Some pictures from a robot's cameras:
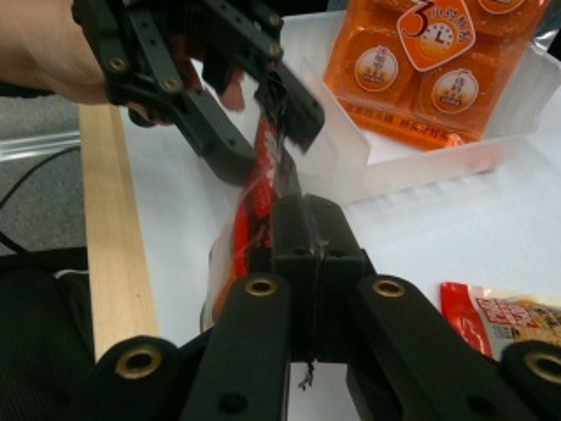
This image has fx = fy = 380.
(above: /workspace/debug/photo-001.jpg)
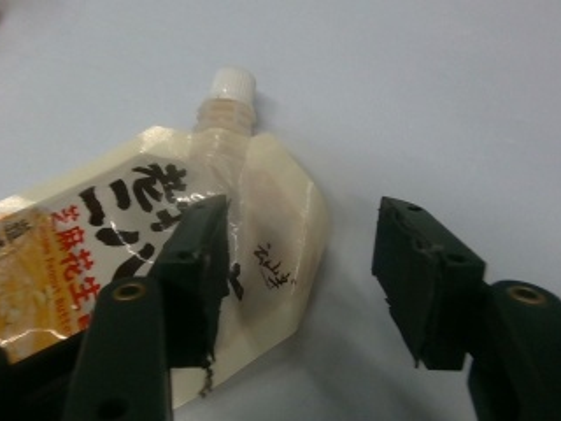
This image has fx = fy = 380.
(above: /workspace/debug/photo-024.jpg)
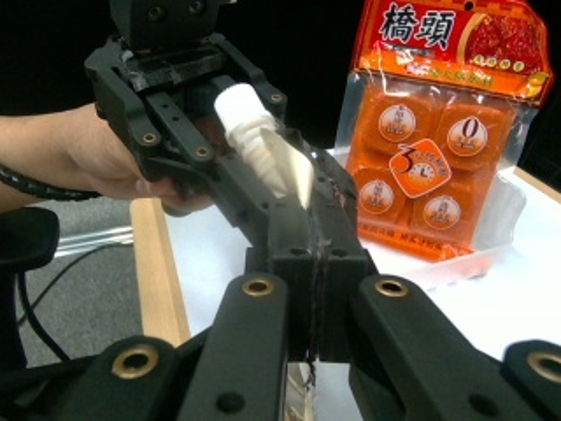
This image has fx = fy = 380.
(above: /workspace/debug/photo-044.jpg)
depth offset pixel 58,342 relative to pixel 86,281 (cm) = -17
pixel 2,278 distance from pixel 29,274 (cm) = 100
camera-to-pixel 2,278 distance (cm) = 40
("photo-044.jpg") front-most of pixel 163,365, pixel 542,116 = pixel 163,365
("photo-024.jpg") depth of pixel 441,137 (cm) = 15
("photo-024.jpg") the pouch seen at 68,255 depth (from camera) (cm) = 11
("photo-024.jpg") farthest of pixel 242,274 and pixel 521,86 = pixel 521,86
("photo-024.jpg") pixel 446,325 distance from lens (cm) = 7
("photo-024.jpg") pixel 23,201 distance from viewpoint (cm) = 13
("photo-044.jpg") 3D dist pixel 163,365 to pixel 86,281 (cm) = 133
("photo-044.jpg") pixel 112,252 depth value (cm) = 132
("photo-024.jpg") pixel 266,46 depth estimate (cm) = 18
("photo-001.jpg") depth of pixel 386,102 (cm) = 35
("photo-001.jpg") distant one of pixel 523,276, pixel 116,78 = pixel 523,276
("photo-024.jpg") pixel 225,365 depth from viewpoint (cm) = 10
